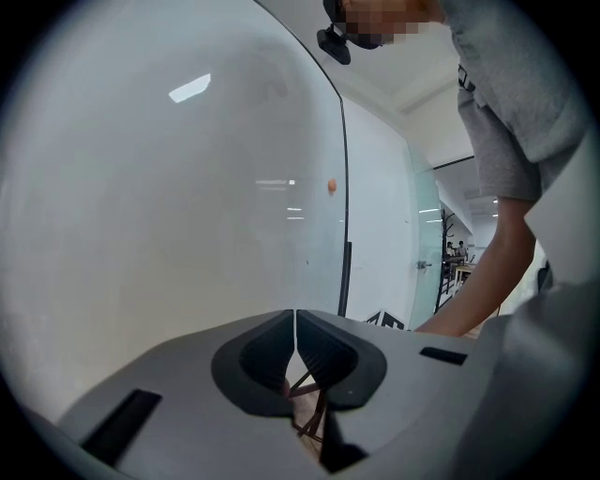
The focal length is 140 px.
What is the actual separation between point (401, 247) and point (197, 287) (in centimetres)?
146.0

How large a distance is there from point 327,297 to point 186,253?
0.309 m

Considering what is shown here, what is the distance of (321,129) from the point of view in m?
0.290

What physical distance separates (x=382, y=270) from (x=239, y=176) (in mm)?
1190

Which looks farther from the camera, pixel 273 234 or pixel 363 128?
pixel 363 128

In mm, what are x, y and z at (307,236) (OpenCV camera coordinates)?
(12, -7, 256)

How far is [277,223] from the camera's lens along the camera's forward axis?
19.9 cm

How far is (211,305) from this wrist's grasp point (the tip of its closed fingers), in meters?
0.118

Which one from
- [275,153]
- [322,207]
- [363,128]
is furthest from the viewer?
[363,128]

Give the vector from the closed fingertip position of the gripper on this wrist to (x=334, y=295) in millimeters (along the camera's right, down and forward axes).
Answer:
(84, 97, 255)

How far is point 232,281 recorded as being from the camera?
0.513 feet

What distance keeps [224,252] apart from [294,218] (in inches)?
4.74

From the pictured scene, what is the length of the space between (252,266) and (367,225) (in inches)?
38.82

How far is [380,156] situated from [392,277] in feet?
3.572

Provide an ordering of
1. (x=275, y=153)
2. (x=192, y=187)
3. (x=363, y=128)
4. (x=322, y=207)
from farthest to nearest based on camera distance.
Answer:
1. (x=363, y=128)
2. (x=322, y=207)
3. (x=275, y=153)
4. (x=192, y=187)

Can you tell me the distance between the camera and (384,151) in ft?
3.616

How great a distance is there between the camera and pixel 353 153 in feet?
3.086

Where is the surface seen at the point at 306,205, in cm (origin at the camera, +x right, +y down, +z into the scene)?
(1.0, -6.3, 25.0)

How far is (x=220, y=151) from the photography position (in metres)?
0.132

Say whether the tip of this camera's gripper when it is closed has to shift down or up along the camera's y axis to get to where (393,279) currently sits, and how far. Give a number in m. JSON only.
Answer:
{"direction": "down", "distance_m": 0.293}

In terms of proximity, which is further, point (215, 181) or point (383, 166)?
point (383, 166)

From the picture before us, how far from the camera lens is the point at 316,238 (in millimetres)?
279

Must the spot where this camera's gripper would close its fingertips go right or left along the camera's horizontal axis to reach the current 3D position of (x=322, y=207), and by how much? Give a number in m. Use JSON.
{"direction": "right", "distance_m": 0.038}

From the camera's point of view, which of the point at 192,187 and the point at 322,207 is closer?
the point at 192,187

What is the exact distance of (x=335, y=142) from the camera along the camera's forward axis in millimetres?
351

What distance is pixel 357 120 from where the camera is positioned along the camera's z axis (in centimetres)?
99.1

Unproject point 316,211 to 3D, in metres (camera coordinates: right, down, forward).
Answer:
(0.032, -0.059, 0.278)
